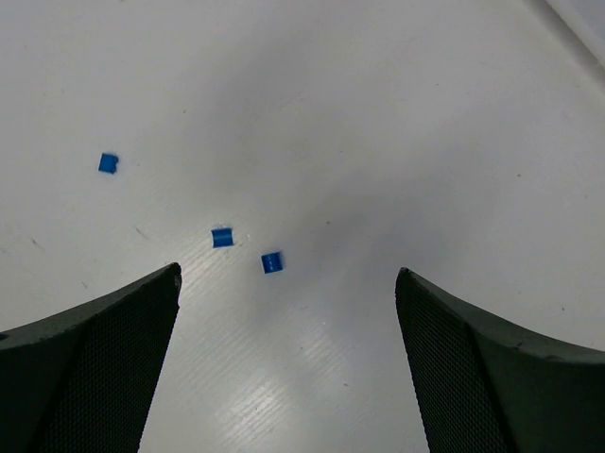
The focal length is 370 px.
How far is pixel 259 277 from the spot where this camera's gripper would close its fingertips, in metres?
0.176

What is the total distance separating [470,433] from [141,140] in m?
0.321

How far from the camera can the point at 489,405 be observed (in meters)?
0.074

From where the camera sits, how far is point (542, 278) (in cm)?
33.7

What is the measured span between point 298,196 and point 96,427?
0.831 ft

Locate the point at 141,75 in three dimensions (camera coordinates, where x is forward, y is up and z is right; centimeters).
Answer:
(32.2, 13.5, -14.0)

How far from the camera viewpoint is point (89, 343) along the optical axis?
0.282 feet

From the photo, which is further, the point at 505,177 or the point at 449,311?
the point at 505,177

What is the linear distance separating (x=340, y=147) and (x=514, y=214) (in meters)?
0.172

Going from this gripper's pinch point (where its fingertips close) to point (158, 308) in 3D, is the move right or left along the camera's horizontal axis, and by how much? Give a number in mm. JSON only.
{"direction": "left", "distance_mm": 43}

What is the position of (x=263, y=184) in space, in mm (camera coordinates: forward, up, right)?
(325, 39, -33)

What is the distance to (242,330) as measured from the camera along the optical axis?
1.044 feet

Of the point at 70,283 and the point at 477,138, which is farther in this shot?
the point at 477,138

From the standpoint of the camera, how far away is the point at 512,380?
0.214 ft

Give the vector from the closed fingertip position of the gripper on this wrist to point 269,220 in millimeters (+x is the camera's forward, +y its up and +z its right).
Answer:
(175, 25, -21)

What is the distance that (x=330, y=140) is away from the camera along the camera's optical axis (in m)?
0.330

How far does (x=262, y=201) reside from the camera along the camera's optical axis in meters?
0.324

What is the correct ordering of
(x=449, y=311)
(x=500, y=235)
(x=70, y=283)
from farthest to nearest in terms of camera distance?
(x=500, y=235)
(x=70, y=283)
(x=449, y=311)

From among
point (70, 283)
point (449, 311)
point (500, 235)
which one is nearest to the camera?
point (449, 311)

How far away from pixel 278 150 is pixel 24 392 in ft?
0.920

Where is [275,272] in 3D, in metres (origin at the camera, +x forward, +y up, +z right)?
(0.322, -0.038, -0.022)

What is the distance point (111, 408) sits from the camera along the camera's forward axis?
9.6cm

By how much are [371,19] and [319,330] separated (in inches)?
11.29

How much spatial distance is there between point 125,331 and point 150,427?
0.261 m

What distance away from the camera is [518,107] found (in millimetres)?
343

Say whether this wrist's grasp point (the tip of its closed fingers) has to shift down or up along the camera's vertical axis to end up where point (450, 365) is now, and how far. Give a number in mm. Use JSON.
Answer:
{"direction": "down", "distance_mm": 17}

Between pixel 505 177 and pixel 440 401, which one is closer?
pixel 440 401
